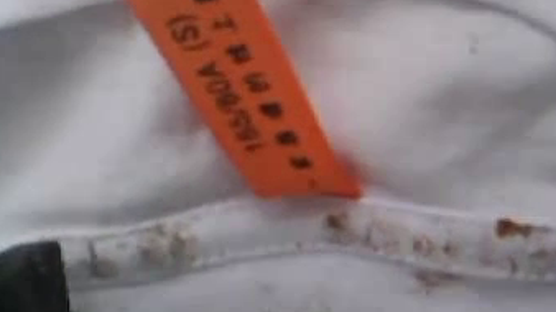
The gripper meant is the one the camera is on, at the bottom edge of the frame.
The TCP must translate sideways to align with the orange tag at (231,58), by 2.2 cm to the left.
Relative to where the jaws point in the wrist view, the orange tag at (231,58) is 3.8 cm up.
